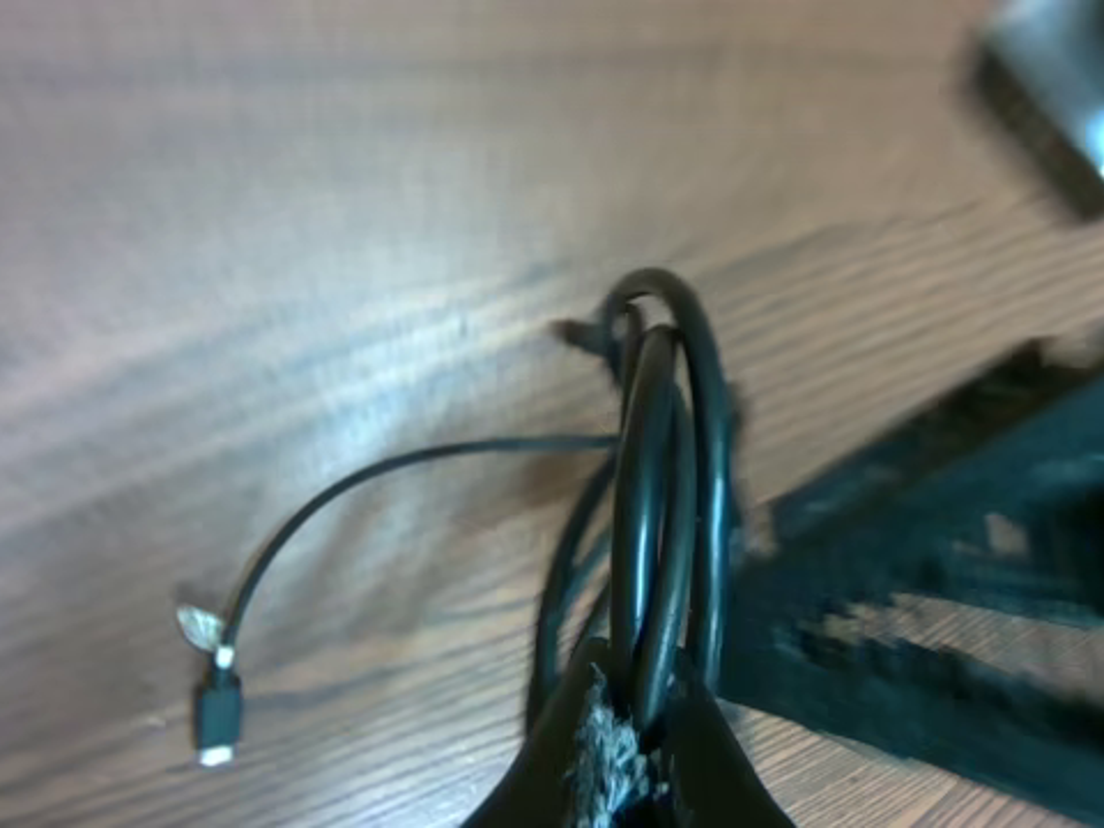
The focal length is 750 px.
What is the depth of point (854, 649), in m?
0.11
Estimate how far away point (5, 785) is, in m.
0.21
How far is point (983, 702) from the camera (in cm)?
10.1
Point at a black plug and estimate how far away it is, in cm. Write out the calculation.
Pixel: (217, 698)
Edge pixels: (218, 668), (218, 764)
Size in the image = 764 - 668 = 96 px
Real size ≈ 3.0 cm
Distance from the camera = focal length * real size / size in the image = 750 * 3.0 / 96 = 23.4 cm
